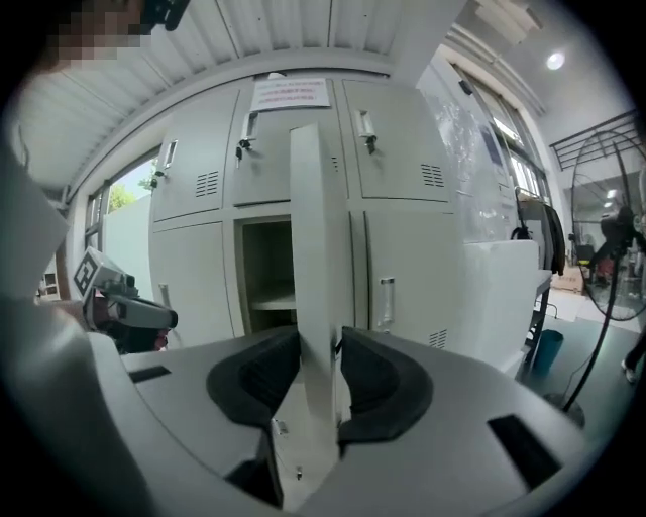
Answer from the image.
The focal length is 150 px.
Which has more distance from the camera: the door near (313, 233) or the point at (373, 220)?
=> The point at (373, 220).
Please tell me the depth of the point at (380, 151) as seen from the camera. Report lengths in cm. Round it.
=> Approx. 32 cm.
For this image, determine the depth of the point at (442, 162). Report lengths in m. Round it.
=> Approx. 0.33 m.
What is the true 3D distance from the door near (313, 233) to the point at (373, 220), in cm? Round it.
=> Approx. 26 cm.
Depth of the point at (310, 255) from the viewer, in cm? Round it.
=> Approx. 10 cm.
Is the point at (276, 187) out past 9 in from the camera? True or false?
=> True.
